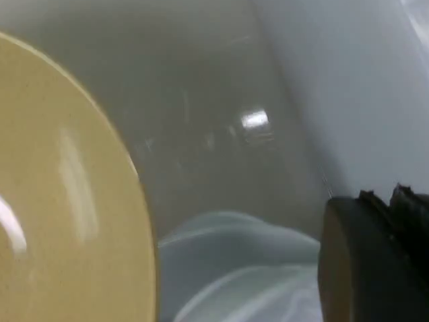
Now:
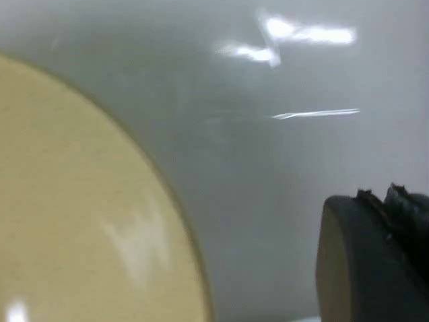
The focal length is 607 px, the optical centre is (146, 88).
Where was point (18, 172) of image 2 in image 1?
out of view
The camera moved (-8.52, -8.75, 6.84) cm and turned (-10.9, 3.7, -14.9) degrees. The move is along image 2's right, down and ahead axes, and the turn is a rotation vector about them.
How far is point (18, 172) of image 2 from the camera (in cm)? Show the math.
Match in image 1: out of view, so can't triangulate
Depth ≈ 23.5 cm
